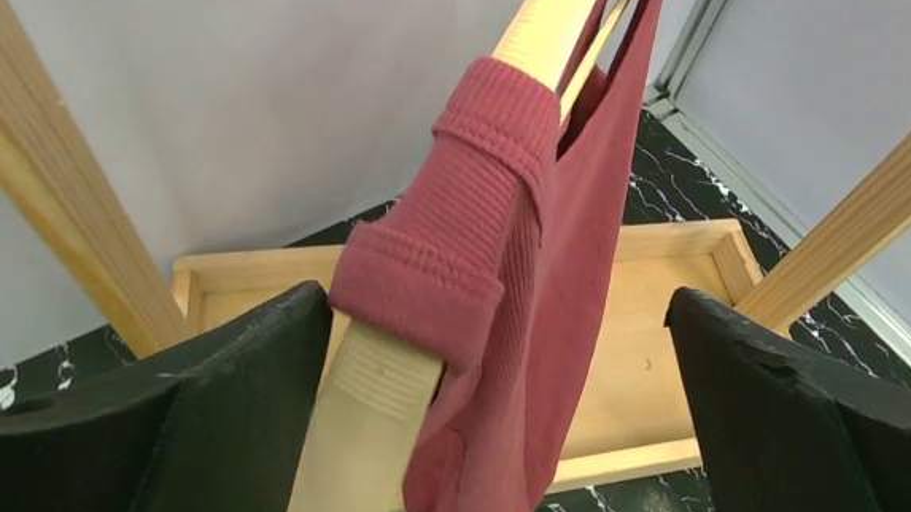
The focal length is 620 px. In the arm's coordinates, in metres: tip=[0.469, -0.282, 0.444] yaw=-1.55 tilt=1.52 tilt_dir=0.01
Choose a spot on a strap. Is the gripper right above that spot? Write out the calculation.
Strap: at (460, 229)
Going straight down, the gripper lands at: (503, 299)
Error right in the image ≈ -0.014 m
Error up in the image ≈ -0.003 m
Image right, in the arm's axes = (cos(yaw), sin(yaw)) = (cos(-1.55), sin(-1.55)) = (0.021, -1.000)
Image up, in the arm's axes = (-sin(yaw), cos(yaw)) = (1.000, 0.021)
Move = error right · image right + error up · image up = -0.014 · (0.021, -1.000) + (-0.003) · (1.000, 0.021) = (-0.003, 0.014) m
Goal = tip + move = (0.469, -0.282) + (-0.003, 0.014) = (0.466, -0.268) m
Distance to move = √((-0.003)² + 0.014²) = 0.014 m
Lined up (within 0.02 m)? 0.014 < 0.02, so yes
